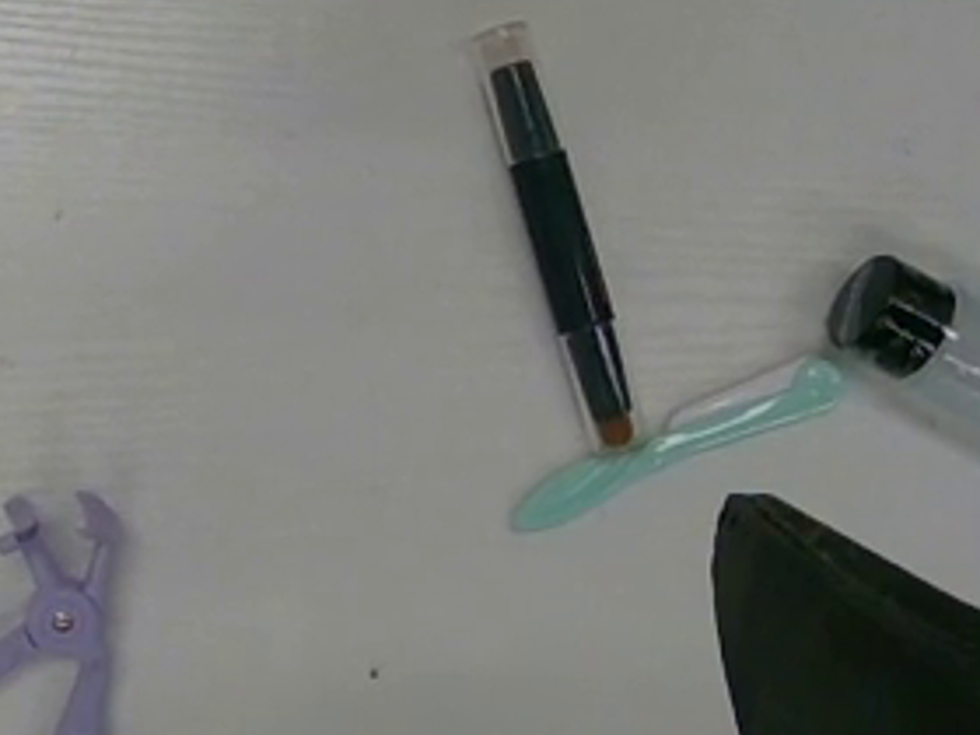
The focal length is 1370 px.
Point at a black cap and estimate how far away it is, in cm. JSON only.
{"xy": [890, 313], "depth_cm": 37.0}
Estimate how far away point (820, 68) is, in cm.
39.7
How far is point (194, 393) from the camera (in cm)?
36.8
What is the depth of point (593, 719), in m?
0.387
